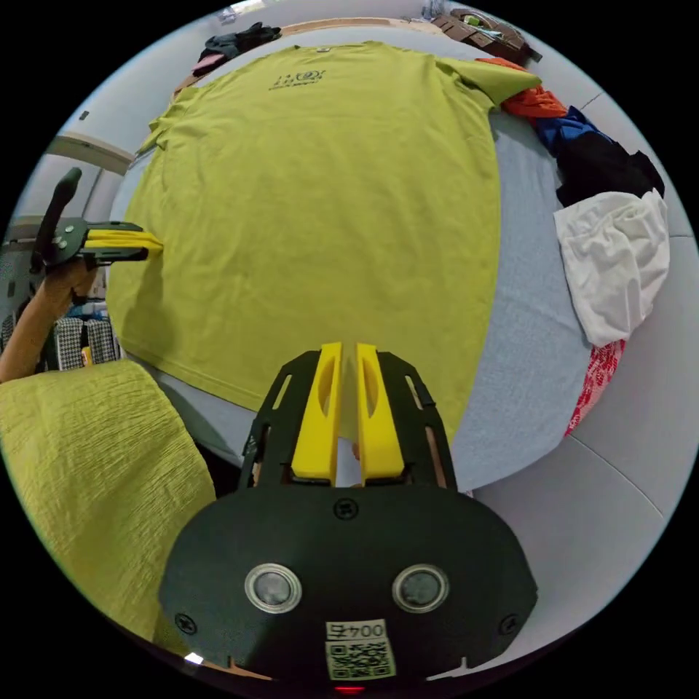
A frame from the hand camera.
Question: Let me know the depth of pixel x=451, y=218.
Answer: approximately 0.210 meters

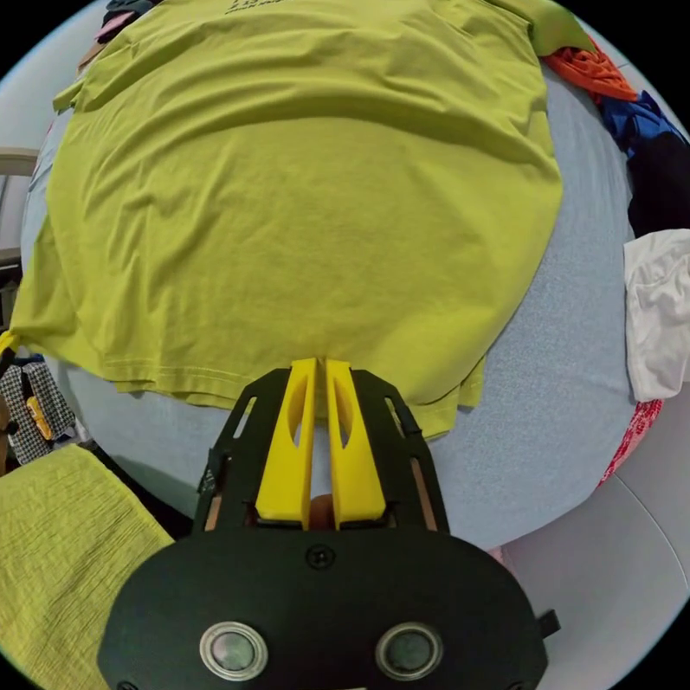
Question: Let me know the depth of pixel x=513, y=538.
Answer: approximately 0.201 meters

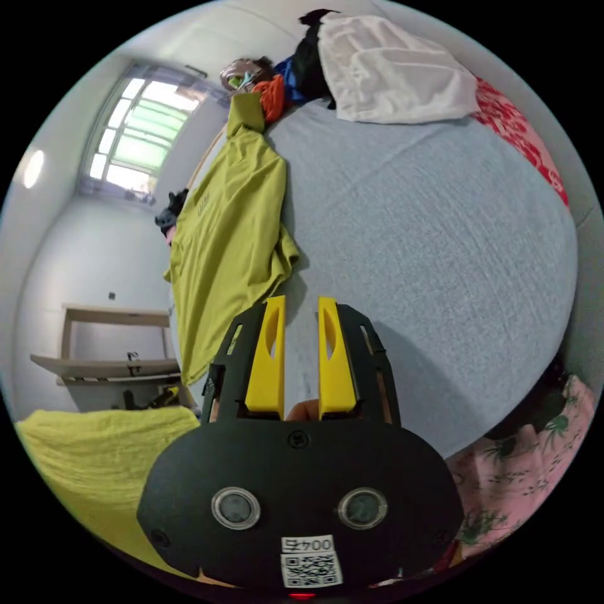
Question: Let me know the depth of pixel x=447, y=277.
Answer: approximately 0.161 meters

